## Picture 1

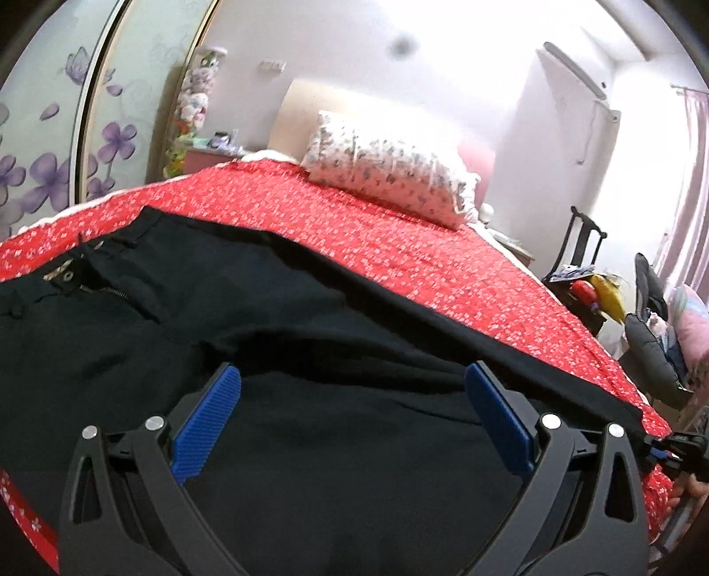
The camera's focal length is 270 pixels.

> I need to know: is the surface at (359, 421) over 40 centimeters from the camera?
no
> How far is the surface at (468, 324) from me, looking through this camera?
41.5 centimeters
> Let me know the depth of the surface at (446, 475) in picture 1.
15.9 centimeters
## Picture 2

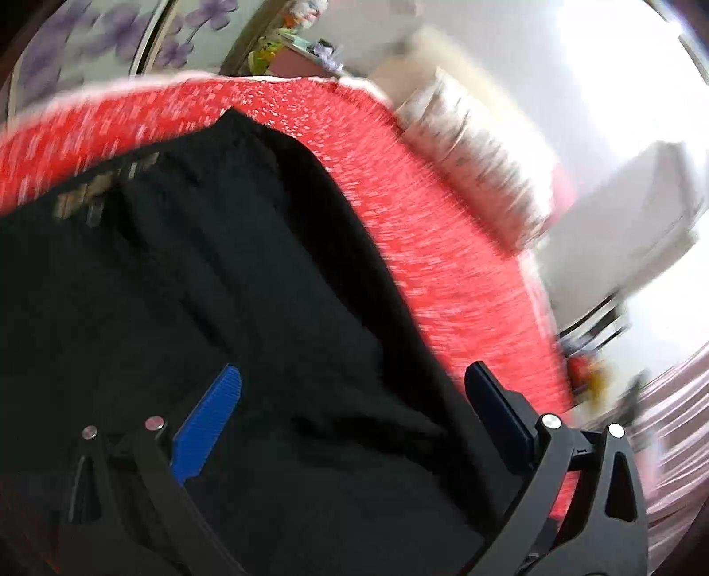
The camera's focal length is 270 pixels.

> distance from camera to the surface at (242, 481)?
11.6 centimeters
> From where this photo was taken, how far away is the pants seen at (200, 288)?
15.9 centimeters
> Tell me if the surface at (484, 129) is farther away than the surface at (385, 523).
yes
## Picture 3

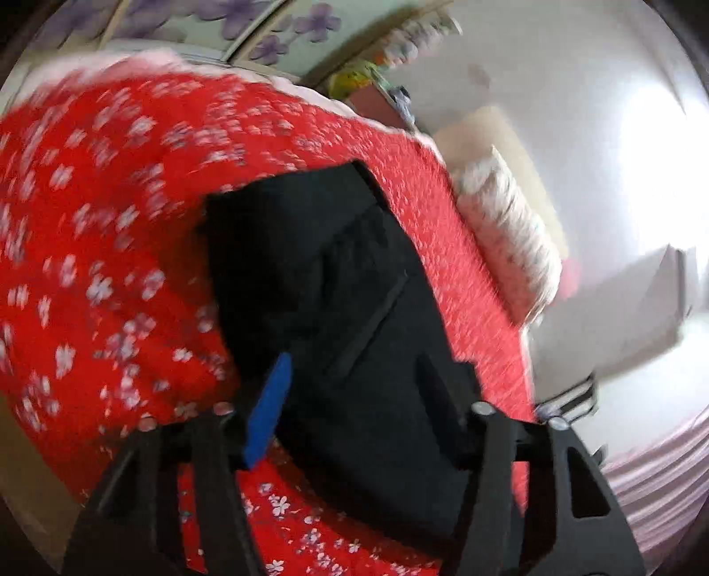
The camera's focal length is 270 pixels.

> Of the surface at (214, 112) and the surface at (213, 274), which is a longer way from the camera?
the surface at (214, 112)
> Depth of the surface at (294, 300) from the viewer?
11.4 centimeters
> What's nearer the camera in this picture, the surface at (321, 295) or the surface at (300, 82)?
the surface at (321, 295)
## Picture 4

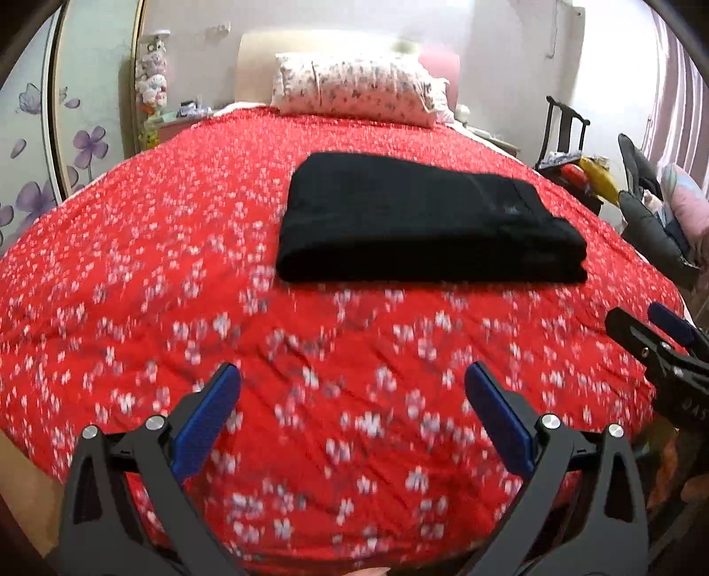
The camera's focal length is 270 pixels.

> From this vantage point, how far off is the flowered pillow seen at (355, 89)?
91.1 centimeters
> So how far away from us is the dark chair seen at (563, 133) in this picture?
126.9 centimeters
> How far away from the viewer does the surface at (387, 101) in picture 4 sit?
95.2 centimeters
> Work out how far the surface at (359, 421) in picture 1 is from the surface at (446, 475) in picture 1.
8.1 centimeters
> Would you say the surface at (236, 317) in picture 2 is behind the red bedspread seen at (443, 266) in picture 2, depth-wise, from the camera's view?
no
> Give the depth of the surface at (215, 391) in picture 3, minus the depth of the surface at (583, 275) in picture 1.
-115.0 centimeters
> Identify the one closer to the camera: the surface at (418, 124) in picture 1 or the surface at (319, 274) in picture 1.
the surface at (319, 274) in picture 1
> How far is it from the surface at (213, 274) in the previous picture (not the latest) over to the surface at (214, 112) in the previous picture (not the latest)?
11.8 centimeters
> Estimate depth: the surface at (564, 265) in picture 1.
149.2 centimeters
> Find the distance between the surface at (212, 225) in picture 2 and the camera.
19.3 centimeters
